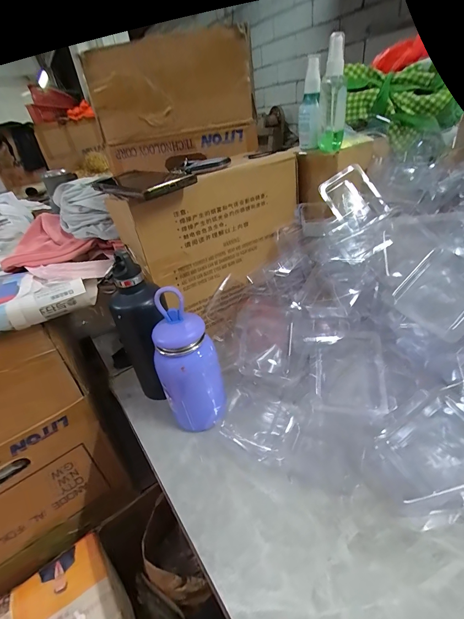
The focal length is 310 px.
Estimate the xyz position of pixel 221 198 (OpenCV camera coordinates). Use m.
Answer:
(-0.015, -0.161, 0.449)

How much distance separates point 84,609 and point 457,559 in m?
0.537

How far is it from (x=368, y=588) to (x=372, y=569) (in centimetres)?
1.5

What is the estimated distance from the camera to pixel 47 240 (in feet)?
1.843

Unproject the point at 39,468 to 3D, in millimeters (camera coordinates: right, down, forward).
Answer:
(-312, 258, 503)

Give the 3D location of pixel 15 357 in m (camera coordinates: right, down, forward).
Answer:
(-0.290, 0.064, 0.415)

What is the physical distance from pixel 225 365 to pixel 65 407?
260 mm

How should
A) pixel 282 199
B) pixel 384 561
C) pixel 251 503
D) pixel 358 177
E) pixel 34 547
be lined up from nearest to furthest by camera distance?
1. pixel 384 561
2. pixel 251 503
3. pixel 358 177
4. pixel 282 199
5. pixel 34 547

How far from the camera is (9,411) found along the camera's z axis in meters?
0.437

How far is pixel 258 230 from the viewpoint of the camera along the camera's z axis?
20.12 inches

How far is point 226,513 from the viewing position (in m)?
0.319

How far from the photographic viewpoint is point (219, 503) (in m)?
0.328

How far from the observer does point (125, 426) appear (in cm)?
92.1

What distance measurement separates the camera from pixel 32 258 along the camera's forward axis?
1.687 feet

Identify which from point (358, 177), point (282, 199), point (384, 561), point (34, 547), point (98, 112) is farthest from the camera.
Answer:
point (98, 112)

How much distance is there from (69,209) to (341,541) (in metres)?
0.589

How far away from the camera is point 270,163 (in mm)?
471

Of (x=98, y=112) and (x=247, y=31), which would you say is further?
(x=98, y=112)

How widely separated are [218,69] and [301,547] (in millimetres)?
805

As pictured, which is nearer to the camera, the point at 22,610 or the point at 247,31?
the point at 22,610

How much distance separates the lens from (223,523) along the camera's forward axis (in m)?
0.312

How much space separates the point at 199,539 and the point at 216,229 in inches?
15.13
